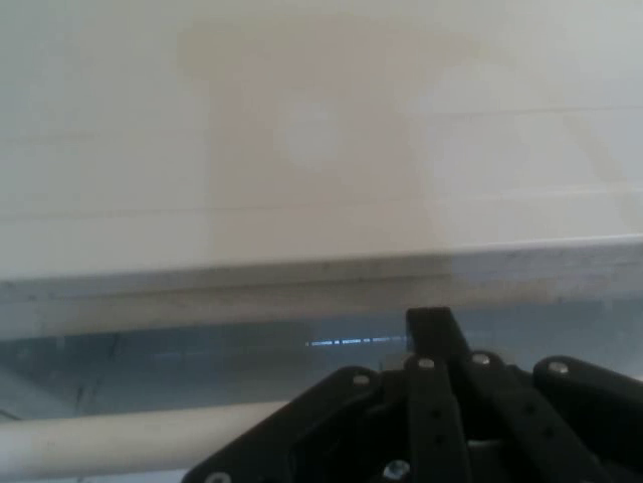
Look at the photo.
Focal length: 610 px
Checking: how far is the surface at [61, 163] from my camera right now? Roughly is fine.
22 cm
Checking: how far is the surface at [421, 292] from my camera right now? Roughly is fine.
22 cm
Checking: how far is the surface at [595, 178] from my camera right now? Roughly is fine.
22 cm
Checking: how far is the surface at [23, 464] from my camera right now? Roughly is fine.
18 cm
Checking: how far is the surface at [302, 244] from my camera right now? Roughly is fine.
21 cm
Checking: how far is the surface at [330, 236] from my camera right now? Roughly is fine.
21 cm
